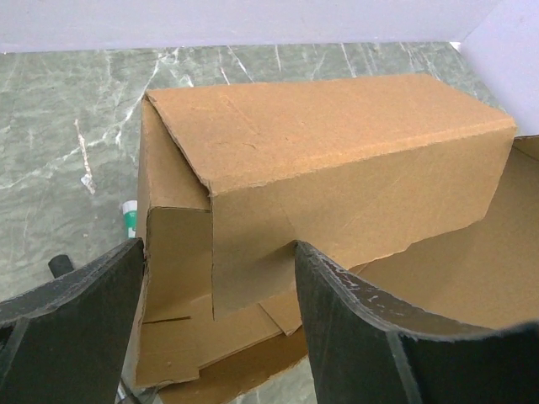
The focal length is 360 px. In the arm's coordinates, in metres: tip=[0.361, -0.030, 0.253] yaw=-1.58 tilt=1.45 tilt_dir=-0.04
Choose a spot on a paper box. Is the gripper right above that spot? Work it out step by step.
Paper box: at (354, 162)
Spot straight below the gripper: (218, 246)
Error right in the image ≈ 0.044 m
Error up in the image ≈ 0.024 m
Image right, in the arm's axes = (cos(yaw), sin(yaw)) = (cos(-1.58), sin(-1.58)) = (-0.009, -1.000)
Image up, in the arm's axes = (-sin(yaw), cos(yaw)) = (1.000, -0.009)
Move = error right × image right + error up × image up = 0.044 × (-0.009, -1.000) + 0.024 × (1.000, -0.009) = (0.024, -0.044) m
Target = tip + move = (0.361, -0.030) + (0.024, -0.044) = (0.385, -0.074) m
Distance to move = √(0.024² + (-0.044)²) = 0.050 m
Lined up (within 0.02 m)? 0.050 ≥ 0.02, so no
